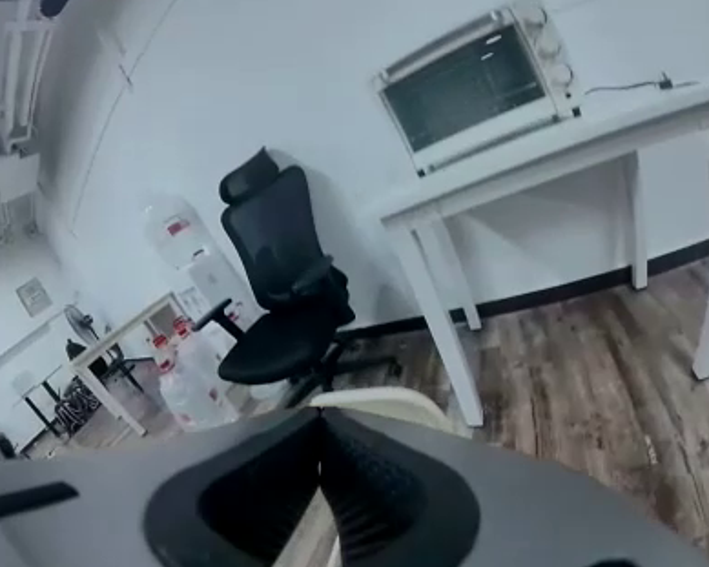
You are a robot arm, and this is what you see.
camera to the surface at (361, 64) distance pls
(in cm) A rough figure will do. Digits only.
86
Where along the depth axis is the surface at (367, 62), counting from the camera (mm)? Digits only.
854
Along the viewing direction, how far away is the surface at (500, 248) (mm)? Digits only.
1067
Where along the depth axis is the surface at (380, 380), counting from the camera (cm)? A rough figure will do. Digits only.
122
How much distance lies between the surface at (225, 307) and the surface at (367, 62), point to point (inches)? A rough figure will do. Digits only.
46
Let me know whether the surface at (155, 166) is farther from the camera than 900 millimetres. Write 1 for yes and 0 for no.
1
